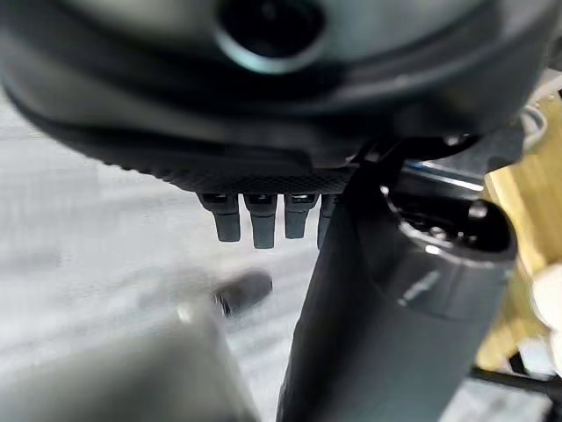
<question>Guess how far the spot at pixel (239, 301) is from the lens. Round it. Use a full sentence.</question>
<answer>Seen from the camera, the spot at pixel (239, 301) lies at a depth of 54 cm.</answer>
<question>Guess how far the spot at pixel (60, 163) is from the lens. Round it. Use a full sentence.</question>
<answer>Seen from the camera, the spot at pixel (60, 163) lies at a depth of 46 cm.</answer>
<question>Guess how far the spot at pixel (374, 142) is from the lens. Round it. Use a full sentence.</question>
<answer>Seen from the camera, the spot at pixel (374, 142) lies at a depth of 6 cm.</answer>
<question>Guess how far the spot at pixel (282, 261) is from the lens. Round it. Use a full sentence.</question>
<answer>Seen from the camera, the spot at pixel (282, 261) lies at a depth of 59 cm.</answer>
